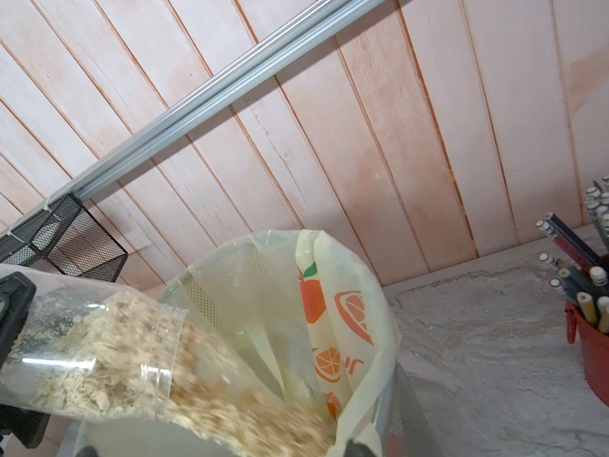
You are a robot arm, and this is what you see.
which one is more distant the yellowish bag at pixel <367, 399> or the spot at <531, 416> The spot at <531, 416>.
How far off is the spot at <498, 330> from whoever took this picture? About 498 mm.
The spot at <29, 182> is how far from the camera? About 537 mm.
Find the depth of the spot at <277, 258>. About 358 mm.
how far away is the spot at <290, 167> from the camera in this shot About 546 mm.
Judging from the image, how far is the yellowish bag at pixel <367, 399> from the spot at <29, 182>? About 610 mm.
What depth would a depth sensor at the camera report for the spot at <466, 272>? About 580 mm.
